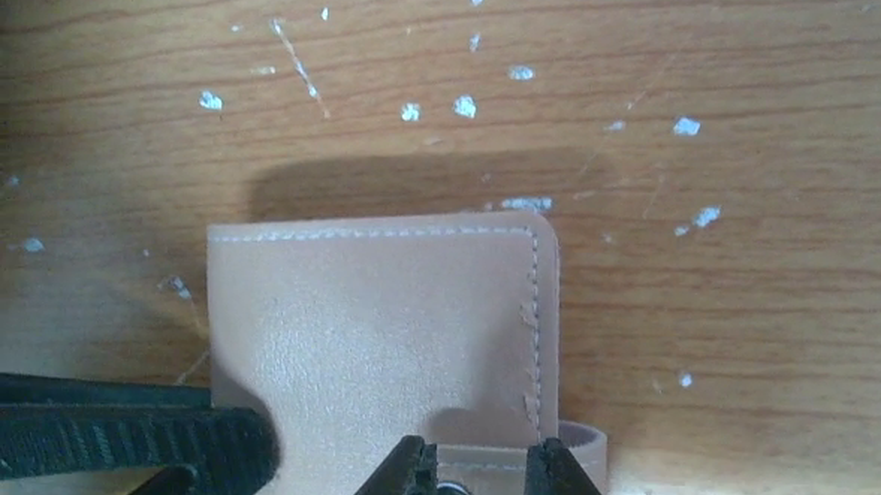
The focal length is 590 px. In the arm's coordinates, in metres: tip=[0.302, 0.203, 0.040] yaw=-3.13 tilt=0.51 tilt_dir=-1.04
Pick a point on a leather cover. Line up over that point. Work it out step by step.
Leather cover: pixel (367, 332)
Spot straight below the gripper: (505, 437)
Offset right in the image ≈ -0.027 m
Offset up in the image ≈ 0.019 m
Image right, in the arm's axes = (cos(yaw), sin(yaw)) = (cos(-3.13), sin(-3.13)) = (-1.000, -0.012)
Image up, in the arm's axes = (-sin(yaw), cos(yaw)) = (0.012, -1.000)
Move = offset right · image right + offset up · image up = -0.027 · (-1.000, -0.012) + 0.019 · (0.012, -1.000) = (0.027, -0.019) m
New position = tip + move = (0.302, 0.203) + (0.027, -0.019) = (0.329, 0.184) m
Length of the move = √(0.027² + (-0.019)²) = 0.033 m
Lined up to begin with (within 0.02 m)? 0.033 ≥ 0.02, so no
